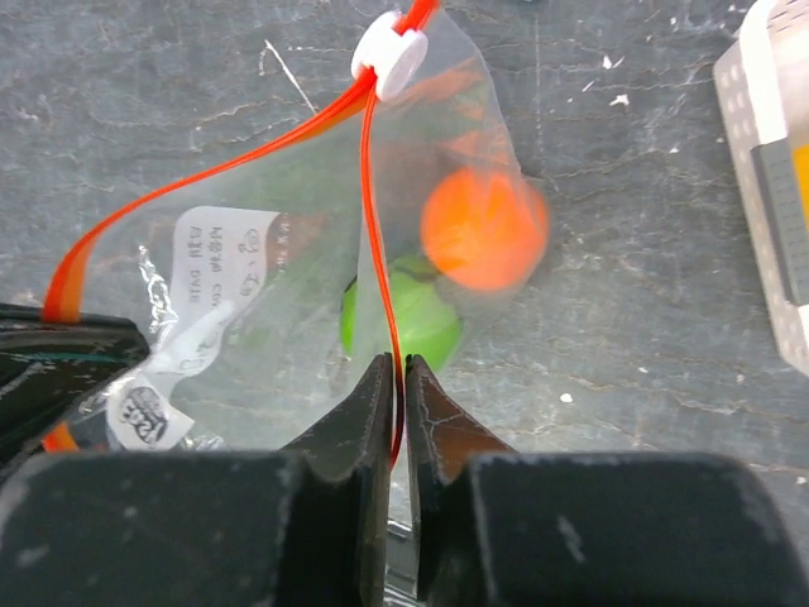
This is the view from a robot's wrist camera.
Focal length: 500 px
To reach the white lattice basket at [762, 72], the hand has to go right.
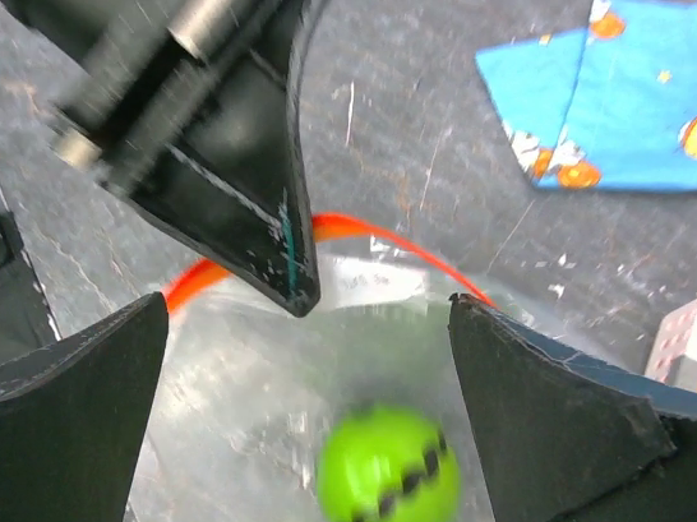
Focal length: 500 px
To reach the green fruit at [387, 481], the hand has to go right.
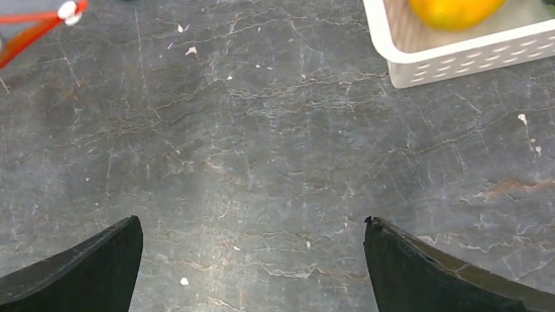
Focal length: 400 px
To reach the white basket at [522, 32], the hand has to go right.
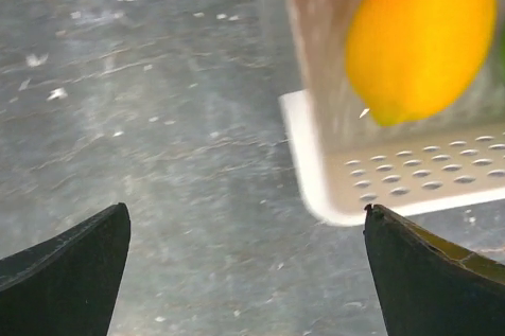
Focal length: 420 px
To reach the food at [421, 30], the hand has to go right.
